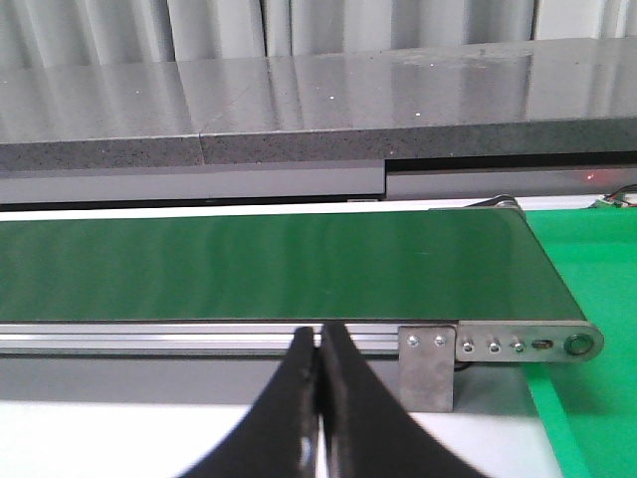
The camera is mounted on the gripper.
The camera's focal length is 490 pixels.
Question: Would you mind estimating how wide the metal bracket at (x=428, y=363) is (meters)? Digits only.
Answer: 0.034

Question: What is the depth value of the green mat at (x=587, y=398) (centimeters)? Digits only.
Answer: 31.9

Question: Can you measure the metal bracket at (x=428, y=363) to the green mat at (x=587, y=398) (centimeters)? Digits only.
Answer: 11.0

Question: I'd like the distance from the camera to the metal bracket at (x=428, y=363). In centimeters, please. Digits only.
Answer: 30.4

